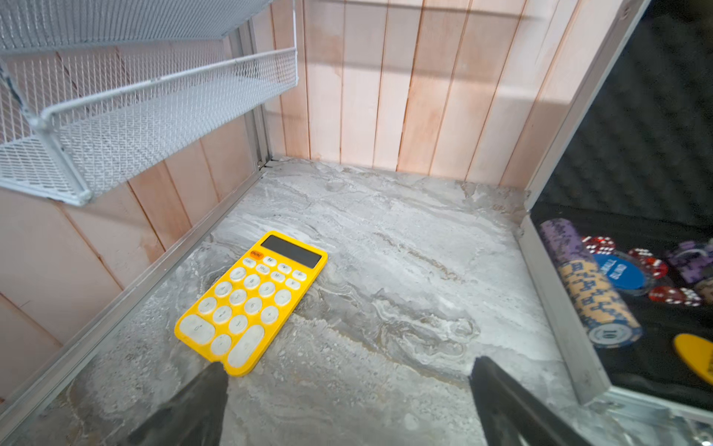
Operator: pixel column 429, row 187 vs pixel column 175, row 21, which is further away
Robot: pixel column 429, row 187
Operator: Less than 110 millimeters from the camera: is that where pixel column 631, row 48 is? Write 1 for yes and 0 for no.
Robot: 0
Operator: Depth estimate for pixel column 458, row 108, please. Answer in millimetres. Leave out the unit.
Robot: 422
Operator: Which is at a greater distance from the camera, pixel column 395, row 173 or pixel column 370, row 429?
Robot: pixel column 395, row 173
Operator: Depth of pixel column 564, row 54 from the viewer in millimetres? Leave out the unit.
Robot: 360
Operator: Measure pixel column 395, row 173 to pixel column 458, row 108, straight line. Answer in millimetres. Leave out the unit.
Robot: 143
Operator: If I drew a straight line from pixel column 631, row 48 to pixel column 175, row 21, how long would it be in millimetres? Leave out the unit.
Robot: 445
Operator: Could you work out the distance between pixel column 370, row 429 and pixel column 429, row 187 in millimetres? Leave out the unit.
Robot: 344
